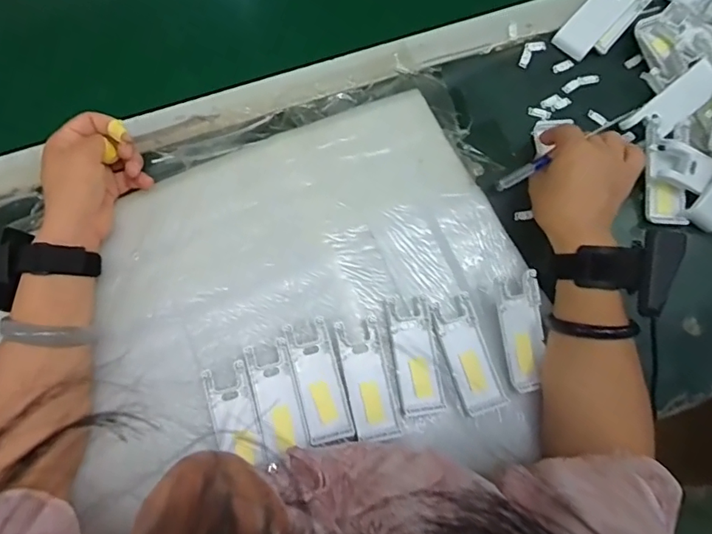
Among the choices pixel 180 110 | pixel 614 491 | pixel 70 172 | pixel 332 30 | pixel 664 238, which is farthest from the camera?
pixel 332 30

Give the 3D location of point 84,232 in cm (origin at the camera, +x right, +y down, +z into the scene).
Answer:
(-22.6, -2.9, 38.5)

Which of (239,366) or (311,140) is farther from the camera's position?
(311,140)

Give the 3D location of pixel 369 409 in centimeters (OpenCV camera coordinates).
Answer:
(1.1, 12.5, 43.0)

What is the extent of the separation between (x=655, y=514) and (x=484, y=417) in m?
0.133

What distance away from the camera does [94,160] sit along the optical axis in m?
0.392

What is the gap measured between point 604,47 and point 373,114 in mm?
271

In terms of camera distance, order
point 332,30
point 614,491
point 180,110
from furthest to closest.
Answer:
point 332,30, point 180,110, point 614,491

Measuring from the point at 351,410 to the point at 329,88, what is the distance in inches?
12.56

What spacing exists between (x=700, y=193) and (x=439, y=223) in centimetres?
25.8

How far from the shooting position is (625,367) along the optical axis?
42.1cm

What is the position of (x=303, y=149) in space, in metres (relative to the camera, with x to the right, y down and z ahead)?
(-0.053, -0.117, 0.481)

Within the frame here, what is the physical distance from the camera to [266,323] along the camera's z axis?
438mm

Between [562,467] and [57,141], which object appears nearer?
[562,467]

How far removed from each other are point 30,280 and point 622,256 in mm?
478

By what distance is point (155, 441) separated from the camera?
1.342 feet

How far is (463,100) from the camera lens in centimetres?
52.8

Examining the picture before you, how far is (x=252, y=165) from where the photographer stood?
0.474 meters

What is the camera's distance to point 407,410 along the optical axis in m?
0.431

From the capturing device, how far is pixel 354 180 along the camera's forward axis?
47.8 centimetres

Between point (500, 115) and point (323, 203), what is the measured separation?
0.709 ft

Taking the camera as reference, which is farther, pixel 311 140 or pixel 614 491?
pixel 311 140

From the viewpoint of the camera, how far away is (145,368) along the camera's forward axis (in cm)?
42.2
